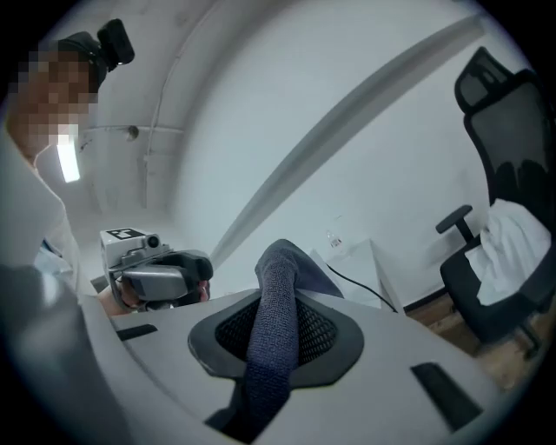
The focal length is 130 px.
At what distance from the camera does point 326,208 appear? Its depth is about 34.4in.
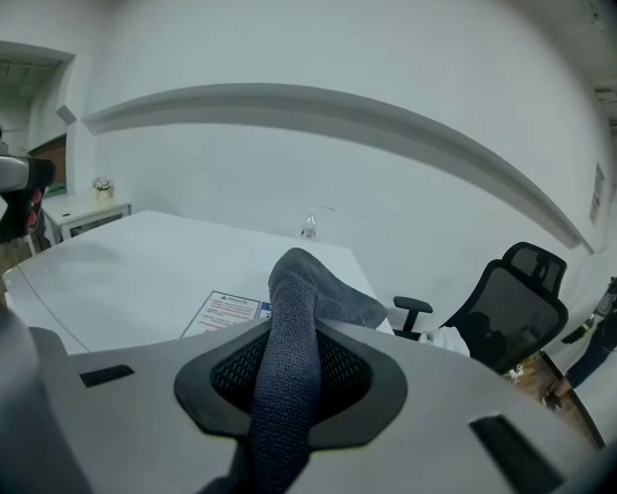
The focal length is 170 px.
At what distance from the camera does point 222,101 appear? Its depth is about 27.8in.
